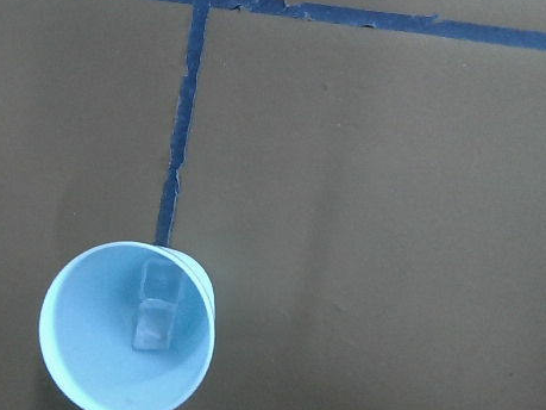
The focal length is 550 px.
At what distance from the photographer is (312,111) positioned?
12.37 inches

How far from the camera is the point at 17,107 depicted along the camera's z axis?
319 millimetres

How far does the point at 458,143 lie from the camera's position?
312mm

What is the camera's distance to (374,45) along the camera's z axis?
12.33 inches

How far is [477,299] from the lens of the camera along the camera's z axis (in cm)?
31.2

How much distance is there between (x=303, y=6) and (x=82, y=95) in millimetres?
139

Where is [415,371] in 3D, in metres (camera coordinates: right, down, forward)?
(0.079, 0.092, 0.313)

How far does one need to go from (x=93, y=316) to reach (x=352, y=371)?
14.5cm

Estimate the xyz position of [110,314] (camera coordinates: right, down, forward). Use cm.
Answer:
(-8.8, 5.9, 29.3)

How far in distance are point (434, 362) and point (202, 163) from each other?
17.0 cm

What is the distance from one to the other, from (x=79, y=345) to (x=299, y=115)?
0.169m

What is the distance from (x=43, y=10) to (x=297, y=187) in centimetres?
18.5

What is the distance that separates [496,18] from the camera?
12.26 inches

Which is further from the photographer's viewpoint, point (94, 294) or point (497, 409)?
point (497, 409)

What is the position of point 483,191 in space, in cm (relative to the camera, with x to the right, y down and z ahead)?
(11.6, -0.8, 31.2)

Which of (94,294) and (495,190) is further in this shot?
(495,190)

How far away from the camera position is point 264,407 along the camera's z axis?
315 millimetres

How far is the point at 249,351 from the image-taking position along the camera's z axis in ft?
1.034

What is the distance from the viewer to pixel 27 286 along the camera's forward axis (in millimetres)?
318

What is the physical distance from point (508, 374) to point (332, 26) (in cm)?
21.6
